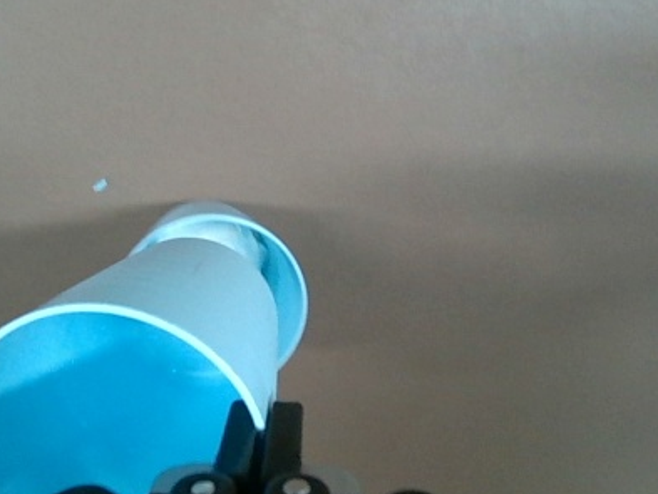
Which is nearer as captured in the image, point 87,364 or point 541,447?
point 87,364

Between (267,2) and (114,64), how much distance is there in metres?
0.078

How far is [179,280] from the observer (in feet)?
0.581

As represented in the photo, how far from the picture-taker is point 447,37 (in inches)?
12.89

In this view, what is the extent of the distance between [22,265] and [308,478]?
0.795ft

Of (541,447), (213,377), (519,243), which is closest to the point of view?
(213,377)

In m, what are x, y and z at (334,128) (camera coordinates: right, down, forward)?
(0.002, -0.060, 0.328)

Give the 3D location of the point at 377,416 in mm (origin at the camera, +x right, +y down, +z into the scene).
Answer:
(28, 97, 378)

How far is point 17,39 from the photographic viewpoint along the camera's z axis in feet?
0.939

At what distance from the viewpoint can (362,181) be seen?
0.338 meters

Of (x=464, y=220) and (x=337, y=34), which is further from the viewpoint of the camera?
(x=464, y=220)

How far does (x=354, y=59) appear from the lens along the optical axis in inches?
12.61

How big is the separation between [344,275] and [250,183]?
71 mm

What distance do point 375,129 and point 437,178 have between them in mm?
44

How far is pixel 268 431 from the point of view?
14.7cm

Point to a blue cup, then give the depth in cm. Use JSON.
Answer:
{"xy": [118, 370], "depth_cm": 21.7}

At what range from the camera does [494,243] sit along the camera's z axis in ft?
1.194

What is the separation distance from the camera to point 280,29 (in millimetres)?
309
